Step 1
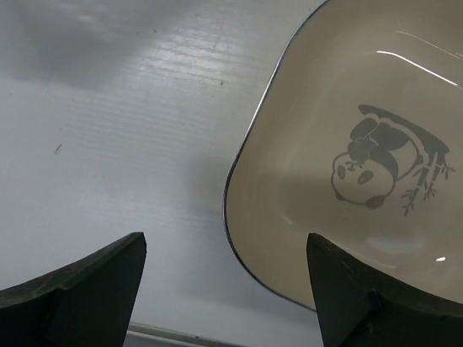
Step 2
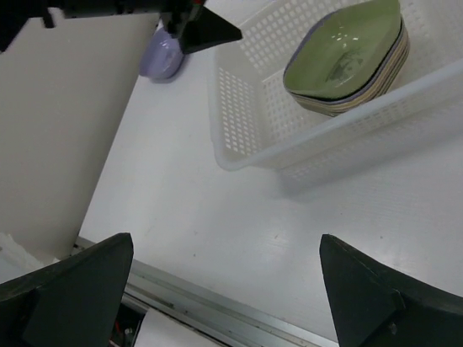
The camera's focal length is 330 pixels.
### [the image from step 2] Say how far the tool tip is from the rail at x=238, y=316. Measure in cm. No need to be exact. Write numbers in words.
Thirty-seven centimetres.

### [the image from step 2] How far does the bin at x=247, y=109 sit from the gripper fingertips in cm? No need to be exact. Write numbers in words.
Forty-four centimetres.

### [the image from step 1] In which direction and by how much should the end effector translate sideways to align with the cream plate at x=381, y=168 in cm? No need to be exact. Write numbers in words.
Eight centimetres right.

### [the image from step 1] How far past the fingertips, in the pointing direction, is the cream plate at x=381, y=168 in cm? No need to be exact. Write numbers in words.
Four centimetres.

